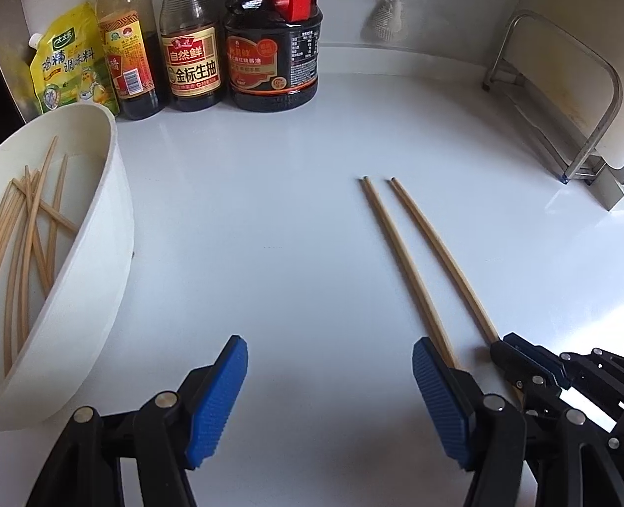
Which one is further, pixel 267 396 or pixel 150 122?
pixel 150 122

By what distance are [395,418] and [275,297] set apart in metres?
0.107

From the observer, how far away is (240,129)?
28.4 cm

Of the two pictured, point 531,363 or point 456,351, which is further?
point 456,351

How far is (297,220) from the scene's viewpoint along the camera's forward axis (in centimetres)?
22.5

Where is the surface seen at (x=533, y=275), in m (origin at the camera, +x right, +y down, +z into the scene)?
(0.187, 0.018, 0.208)

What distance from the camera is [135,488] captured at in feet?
0.392

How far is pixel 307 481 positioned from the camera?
13.4cm

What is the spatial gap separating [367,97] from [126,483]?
1.404 ft

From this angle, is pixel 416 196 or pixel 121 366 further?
pixel 416 196

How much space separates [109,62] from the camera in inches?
8.89

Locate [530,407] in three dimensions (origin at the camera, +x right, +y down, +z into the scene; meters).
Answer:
(0.107, 0.076, 0.107)

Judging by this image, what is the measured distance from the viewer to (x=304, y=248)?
0.213 metres

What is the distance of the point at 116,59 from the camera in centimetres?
22.3

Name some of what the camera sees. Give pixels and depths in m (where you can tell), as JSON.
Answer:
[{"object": "white tub", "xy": [97, 249], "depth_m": 0.133}, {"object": "yellow seasoning pouch", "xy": [68, 65]}, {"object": "white brush", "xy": [387, 15], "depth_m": 0.286}, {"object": "metal rack", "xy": [573, 94]}]

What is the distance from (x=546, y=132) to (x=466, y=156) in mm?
168

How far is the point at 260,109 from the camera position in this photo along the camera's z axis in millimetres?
297

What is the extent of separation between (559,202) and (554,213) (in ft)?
0.091
